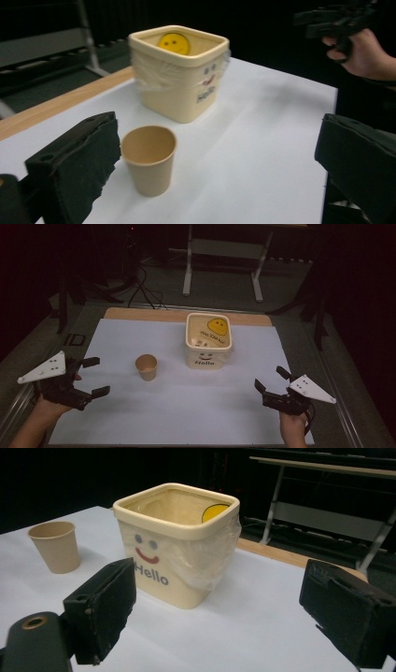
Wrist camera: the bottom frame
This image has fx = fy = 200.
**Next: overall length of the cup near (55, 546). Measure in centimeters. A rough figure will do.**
Approximately 10 cm

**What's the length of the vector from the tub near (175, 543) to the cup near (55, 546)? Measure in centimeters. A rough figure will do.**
Approximately 23 cm

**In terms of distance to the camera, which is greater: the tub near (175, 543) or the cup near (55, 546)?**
The cup

